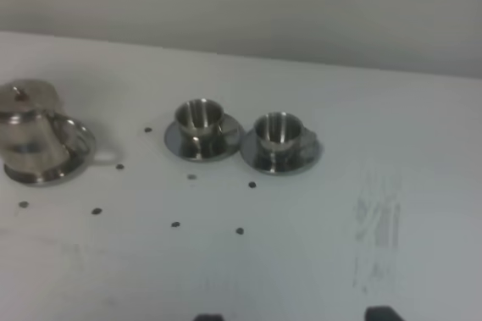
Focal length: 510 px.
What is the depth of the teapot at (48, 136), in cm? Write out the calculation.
Real size ≈ 10.7 cm
Opposite edges: (48, 83), (48, 182)
Size in pixels = 182 − 83 = 99 px
Distance from the camera = focal length × real size / size in pixels = 510 × 10.7 / 99 = 55.1 cm
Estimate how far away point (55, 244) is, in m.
0.512
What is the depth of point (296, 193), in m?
0.563
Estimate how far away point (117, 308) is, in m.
0.457
